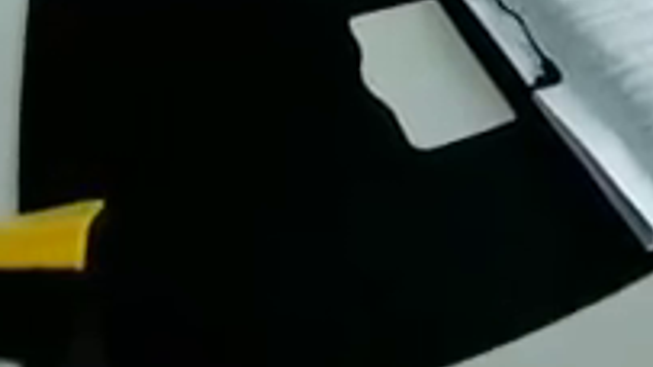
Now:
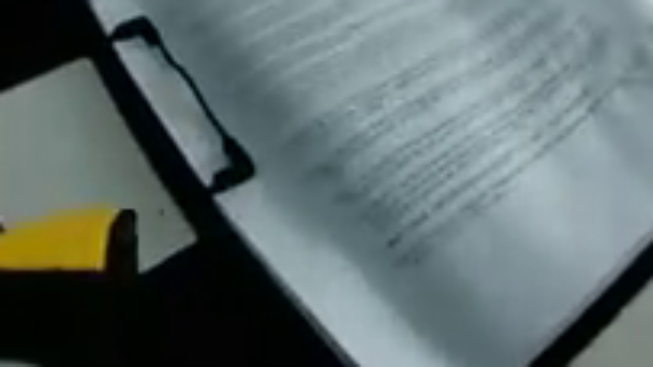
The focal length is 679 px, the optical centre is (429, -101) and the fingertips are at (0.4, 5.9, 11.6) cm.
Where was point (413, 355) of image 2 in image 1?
[651, 196]
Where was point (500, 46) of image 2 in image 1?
out of view
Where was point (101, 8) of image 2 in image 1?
out of view
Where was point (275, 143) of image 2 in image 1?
[577, 64]
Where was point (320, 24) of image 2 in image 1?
out of view
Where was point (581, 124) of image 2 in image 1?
out of view
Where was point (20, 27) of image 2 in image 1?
out of view
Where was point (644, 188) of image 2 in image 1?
out of view
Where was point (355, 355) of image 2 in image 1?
[620, 190]
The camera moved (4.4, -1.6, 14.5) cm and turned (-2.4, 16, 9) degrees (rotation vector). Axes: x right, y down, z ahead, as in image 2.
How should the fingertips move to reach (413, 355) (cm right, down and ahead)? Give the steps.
Match in image 1: (651, 196)
Lens distortion: too large to triangulate
Depth ≈ 16.0 cm
Right of the camera ≈ -0.5 cm
Down from the camera ≈ 12.8 cm
From the fingertips = (right, down, depth) - fingertips = (-0.5, 12.8, 16.0) - (0.4, 5.9, 11.6) = (-0.9, 6.9, 4.4) cm
If I closed now, would that point be between the fingertips? no
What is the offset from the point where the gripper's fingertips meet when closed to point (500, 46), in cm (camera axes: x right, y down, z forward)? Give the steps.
Match in image 1: out of view, so can't triangulate
Depth ≈ 26.8 cm
Right of the camera = (x - centre x) × depth / focal length = (500 - 429) × 26.8 / 679 = 2.8 cm
Down from the camera = (y - centre y) × depth / focal length = (46 - (-101)) × 26.8 / 679 = 5.8 cm
From the fingertips = (right, down, depth) - fingertips = (2.8, 5.8, 26.8) - (0.4, 5.9, 11.6) = (2.4, -0.1, 15.2) cm
If I closed now, would that point be between the fingertips? no
